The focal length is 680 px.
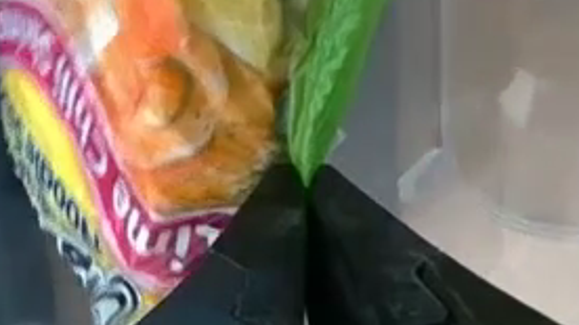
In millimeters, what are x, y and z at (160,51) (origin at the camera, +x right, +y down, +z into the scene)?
(-22, -19, 115)

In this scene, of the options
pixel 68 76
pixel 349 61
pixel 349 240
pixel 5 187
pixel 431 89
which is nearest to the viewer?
pixel 349 240

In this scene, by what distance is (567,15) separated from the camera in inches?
5.42

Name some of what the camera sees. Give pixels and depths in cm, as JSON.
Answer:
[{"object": "green-edged pink-and-orange noodle packet", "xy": [168, 57], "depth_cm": 11.3}]

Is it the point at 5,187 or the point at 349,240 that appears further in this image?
the point at 5,187

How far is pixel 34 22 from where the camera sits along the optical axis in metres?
0.14

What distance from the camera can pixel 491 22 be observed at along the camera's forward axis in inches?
5.72

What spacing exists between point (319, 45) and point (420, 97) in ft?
0.20

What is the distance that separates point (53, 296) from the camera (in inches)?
9.91

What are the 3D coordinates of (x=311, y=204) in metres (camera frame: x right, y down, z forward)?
(0.003, 0.005, 0.093)

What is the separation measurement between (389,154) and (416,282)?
9.8 cm

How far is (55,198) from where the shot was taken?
0.474ft

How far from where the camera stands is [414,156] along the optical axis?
0.538ft

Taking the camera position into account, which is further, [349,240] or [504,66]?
[504,66]

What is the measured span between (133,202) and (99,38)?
0.104 feet

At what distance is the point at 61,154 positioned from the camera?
139 millimetres

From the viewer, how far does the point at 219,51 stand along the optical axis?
0.11 meters
